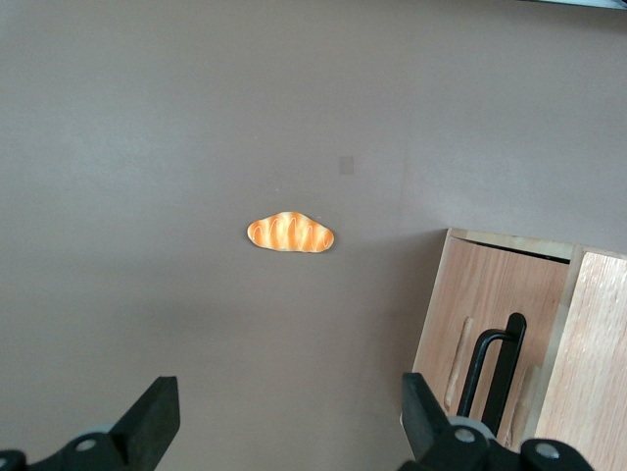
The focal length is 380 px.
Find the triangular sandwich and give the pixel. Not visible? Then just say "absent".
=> absent
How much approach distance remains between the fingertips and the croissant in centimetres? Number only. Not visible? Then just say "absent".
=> 42.7
